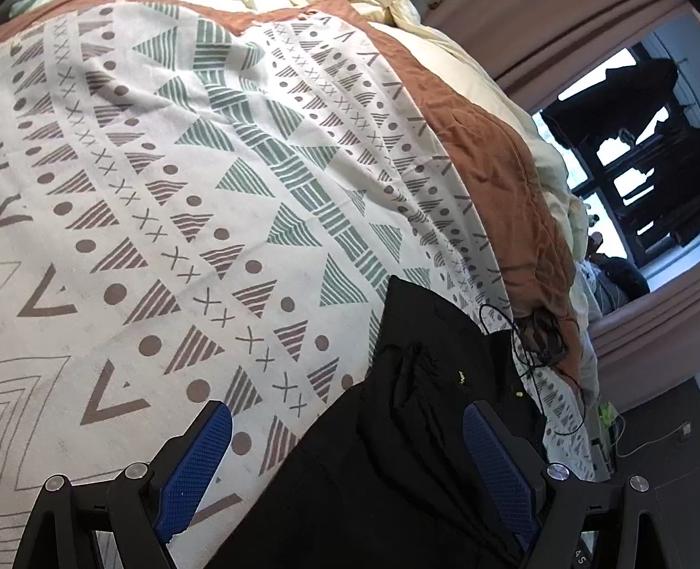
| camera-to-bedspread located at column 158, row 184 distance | 25.4 cm |
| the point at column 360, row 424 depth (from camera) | 25.2 cm |
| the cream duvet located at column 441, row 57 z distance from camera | 67.1 cm |
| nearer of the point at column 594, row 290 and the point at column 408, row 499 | the point at column 408, row 499 |
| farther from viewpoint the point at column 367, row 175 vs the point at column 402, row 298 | the point at column 367, row 175 |
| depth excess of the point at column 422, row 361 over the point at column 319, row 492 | 15.3 cm |
